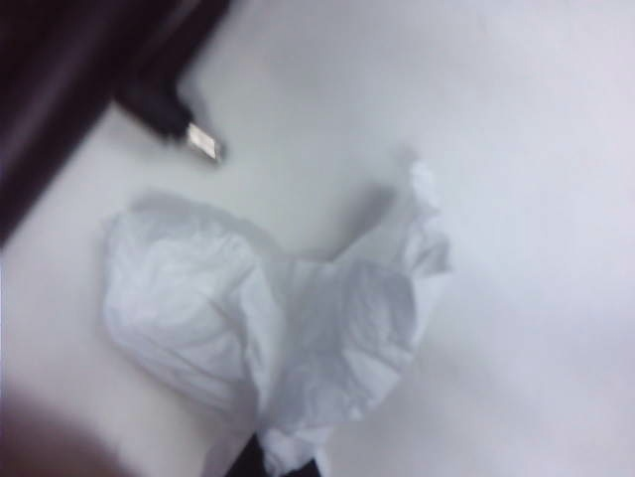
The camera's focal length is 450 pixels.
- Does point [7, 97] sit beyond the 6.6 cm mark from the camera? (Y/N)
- Y
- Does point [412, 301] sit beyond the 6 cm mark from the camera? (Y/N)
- Y
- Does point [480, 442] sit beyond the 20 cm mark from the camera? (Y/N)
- N
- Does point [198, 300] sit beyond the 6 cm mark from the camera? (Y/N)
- Y
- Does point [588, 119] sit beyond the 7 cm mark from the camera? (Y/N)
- Y
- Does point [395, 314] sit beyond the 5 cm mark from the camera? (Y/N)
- Y
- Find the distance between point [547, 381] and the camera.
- about 10.6 cm
